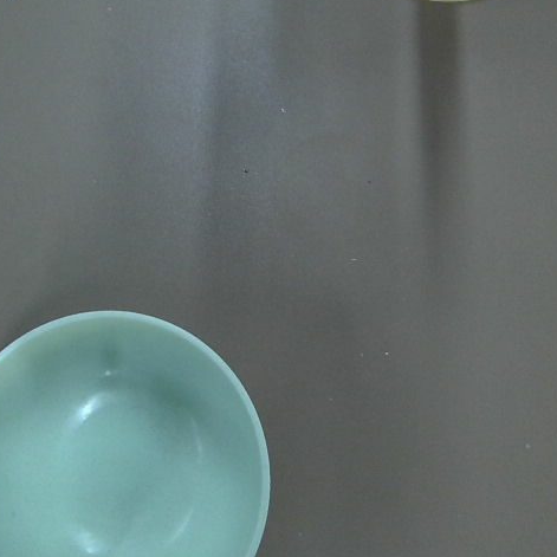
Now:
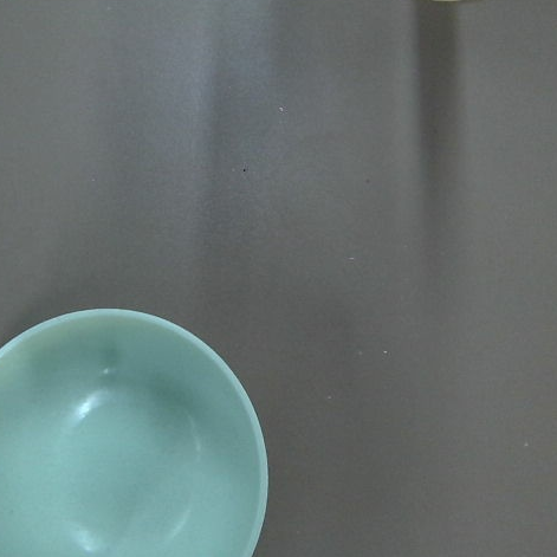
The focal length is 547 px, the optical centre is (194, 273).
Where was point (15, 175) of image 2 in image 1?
[17, 176]
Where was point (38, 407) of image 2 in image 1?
[39, 409]
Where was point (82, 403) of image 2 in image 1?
[83, 405]
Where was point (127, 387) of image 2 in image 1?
[128, 388]
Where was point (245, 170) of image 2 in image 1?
[246, 172]
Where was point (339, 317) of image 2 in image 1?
[341, 318]
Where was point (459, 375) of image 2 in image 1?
[461, 376]
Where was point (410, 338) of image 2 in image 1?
[412, 340]
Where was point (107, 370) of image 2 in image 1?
[108, 372]
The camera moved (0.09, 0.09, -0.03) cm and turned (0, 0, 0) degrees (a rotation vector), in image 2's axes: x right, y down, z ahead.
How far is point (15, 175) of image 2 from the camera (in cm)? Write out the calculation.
Same point in image 1: (17, 176)
Lens distortion: small
Without the rotation = (17, 176) rotated by (0, 0, 0) degrees = (17, 176)
Parallax in x = 17 - 15 = 2 px, too small to triangulate
Estimated depth ≈ 31.0 cm
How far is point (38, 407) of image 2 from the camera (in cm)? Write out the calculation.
Same point in image 1: (39, 409)
Lens distortion: small
Without the rotation = (39, 409) rotated by (0, 0, 0) degrees = (39, 409)
Parallax in y = 409 - 407 = 2 px, too small to triangulate
Estimated depth ≈ 26.6 cm
